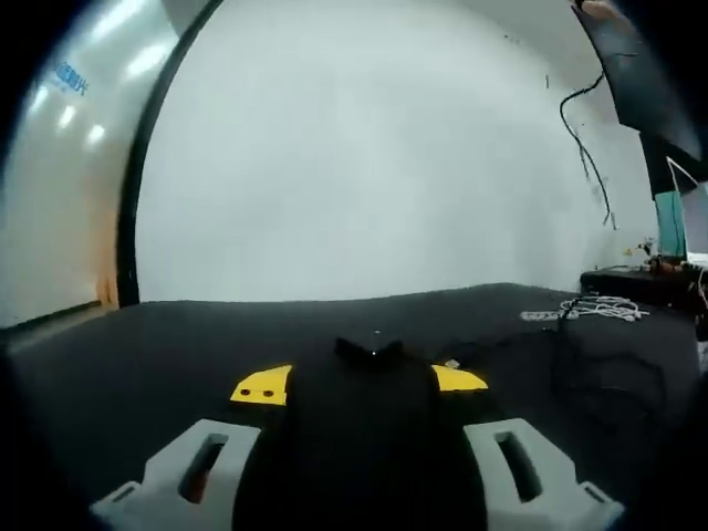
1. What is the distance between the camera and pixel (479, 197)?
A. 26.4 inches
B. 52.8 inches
A. 26.4 inches
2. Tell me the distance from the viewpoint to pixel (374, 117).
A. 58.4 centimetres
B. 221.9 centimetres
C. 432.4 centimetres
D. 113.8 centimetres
A. 58.4 centimetres
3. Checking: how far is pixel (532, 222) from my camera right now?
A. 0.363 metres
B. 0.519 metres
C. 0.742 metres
C. 0.742 metres
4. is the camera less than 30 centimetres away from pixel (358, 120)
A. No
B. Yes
A. No
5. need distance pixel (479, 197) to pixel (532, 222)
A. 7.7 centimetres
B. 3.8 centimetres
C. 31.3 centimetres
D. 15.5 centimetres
C. 31.3 centimetres
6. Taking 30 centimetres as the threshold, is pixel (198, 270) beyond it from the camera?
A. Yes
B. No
A. Yes
